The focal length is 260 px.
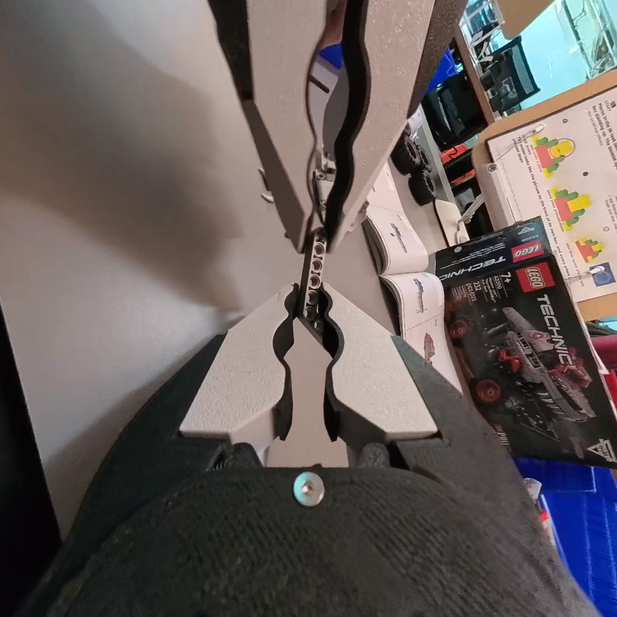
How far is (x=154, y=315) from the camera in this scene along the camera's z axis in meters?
0.137

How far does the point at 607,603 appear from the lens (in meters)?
0.358

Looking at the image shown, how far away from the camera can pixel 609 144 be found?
37.5cm

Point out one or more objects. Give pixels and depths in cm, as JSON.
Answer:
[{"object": "grey holed lego beam", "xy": [315, 271], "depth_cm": 12.9}]

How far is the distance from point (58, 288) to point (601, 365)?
479mm

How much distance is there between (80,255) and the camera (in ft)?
0.402

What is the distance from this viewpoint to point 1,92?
0.118 metres

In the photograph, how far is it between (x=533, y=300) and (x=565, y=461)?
0.697 feet

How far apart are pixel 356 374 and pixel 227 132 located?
0.706 ft

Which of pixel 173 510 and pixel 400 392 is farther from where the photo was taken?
pixel 400 392

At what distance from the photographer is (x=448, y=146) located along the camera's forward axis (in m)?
2.060

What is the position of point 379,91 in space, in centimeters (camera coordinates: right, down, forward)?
(2.6, -8.1, 9.7)

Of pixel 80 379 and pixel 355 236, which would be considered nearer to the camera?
pixel 80 379

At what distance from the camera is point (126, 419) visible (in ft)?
0.389

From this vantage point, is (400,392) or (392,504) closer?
(392,504)

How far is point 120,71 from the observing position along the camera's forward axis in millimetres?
157

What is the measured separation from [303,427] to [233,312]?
94 millimetres

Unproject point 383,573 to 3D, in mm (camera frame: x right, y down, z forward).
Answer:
(12, 41, 40)
